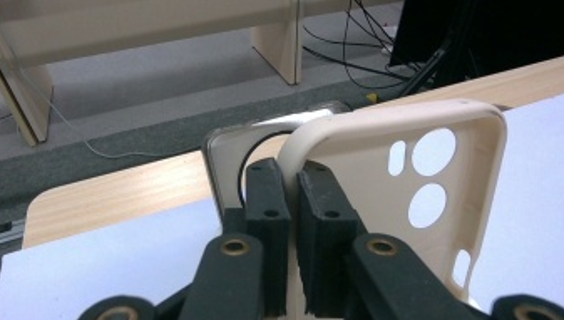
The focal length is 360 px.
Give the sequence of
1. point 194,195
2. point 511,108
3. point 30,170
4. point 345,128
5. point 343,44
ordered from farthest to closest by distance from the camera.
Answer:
point 343,44 > point 30,170 > point 511,108 > point 194,195 > point 345,128

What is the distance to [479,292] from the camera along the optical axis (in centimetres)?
26.1

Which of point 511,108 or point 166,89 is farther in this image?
point 166,89

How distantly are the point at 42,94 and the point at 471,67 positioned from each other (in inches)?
72.48

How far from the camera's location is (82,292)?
0.26 meters

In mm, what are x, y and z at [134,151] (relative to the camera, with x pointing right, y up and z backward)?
(-616, 35, -1477)

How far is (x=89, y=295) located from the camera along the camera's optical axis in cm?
25.4

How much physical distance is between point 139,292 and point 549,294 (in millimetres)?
288

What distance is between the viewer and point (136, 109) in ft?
5.64

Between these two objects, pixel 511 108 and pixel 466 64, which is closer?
pixel 511 108

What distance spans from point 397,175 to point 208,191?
0.867ft

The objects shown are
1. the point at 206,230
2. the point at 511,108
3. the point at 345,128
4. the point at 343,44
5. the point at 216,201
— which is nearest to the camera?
the point at 345,128

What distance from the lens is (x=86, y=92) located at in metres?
1.84

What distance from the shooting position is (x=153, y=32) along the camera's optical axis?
57.30 inches

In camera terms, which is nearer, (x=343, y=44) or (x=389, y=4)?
(x=389, y=4)

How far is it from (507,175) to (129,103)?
5.703 feet

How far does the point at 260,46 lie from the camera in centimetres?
211.2

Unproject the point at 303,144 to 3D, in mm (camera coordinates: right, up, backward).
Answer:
(6, 4, -102)

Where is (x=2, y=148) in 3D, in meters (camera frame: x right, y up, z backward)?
(-1.215, 0.052, -1.484)

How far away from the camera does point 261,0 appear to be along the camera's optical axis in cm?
155.4

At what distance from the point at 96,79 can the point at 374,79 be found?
1504mm

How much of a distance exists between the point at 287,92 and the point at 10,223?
1278mm

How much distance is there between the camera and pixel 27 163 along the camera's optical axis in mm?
1419
